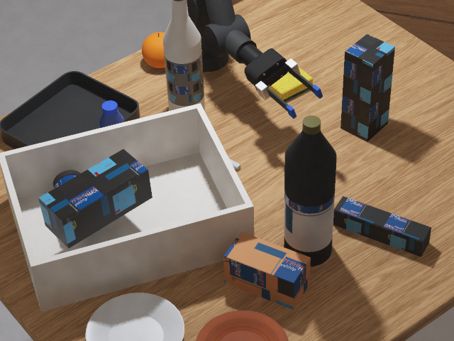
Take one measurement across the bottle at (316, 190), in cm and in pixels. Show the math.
Actual size ≈ 8.5 cm
Endpoints: (285, 190), (334, 191)
Size in pixels = √((334 - 285)² + (191 - 190)²) = 49 px
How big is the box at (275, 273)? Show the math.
Actual size ≈ 15.8 cm
Endpoints: (225, 253), (308, 286)
Size in pixels = √((308 - 225)² + (286 - 253)²) = 89 px
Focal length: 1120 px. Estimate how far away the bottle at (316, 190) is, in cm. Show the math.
Distance from the camera = focal length × actual size / size in pixels = 1120 × 8.5 / 49 = 194.3 cm
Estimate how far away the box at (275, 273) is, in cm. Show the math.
Distance from the camera = focal length × actual size / size in pixels = 1120 × 15.8 / 89 = 198.8 cm
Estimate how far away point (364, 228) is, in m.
2.056
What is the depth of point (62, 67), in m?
3.980
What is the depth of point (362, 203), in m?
2.074
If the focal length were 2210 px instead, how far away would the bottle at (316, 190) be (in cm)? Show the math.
Distance from the camera = focal length × actual size / size in pixels = 2210 × 8.5 / 49 = 383.4 cm
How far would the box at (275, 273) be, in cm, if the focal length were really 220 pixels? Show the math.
Distance from the camera = focal length × actual size / size in pixels = 220 × 15.8 / 89 = 39.1 cm
